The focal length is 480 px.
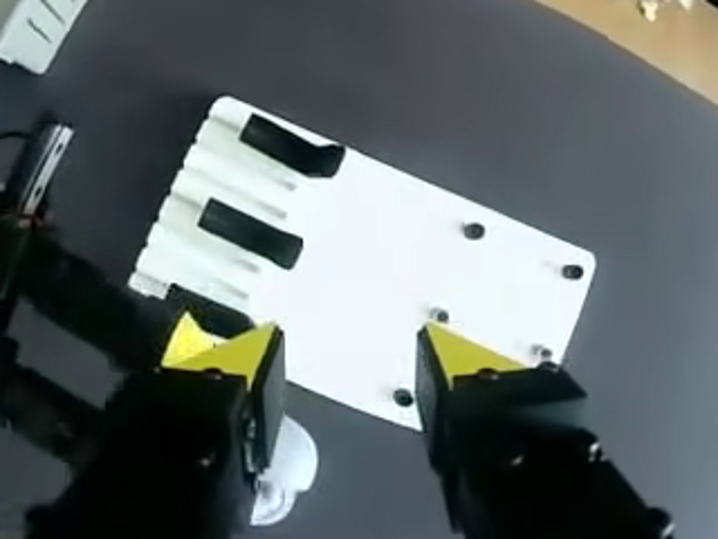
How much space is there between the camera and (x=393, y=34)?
317 mm

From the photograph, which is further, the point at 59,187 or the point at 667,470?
the point at 667,470

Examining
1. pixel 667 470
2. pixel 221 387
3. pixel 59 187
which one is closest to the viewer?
pixel 221 387

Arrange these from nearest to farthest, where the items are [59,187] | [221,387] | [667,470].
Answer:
[221,387] < [59,187] < [667,470]

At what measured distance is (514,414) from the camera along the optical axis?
0.272 ft

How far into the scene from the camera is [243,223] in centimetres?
28.6

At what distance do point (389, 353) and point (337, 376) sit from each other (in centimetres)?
3.7

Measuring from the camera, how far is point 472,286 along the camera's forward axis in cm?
31.5

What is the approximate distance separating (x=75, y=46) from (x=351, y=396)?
342 millimetres

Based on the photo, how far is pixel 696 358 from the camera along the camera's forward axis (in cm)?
33.0

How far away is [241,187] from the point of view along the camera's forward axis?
30.6cm

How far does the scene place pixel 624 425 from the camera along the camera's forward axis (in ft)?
1.07

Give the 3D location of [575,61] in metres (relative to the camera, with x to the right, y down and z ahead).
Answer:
(0.176, -0.159, 0.325)

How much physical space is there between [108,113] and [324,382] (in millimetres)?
248

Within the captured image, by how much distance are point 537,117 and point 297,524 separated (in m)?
0.35

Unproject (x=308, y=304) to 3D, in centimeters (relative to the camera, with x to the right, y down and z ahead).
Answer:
(-3.3, 2.3, 30.9)

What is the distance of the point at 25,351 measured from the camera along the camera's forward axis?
30.2cm

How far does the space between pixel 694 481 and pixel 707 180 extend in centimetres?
28.1

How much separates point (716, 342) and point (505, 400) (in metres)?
0.38

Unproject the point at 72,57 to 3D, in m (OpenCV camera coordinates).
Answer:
(-0.234, -0.157, 0.304)

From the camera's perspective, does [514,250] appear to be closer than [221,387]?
No

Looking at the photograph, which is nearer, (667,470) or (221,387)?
(221,387)

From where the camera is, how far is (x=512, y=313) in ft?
1.04
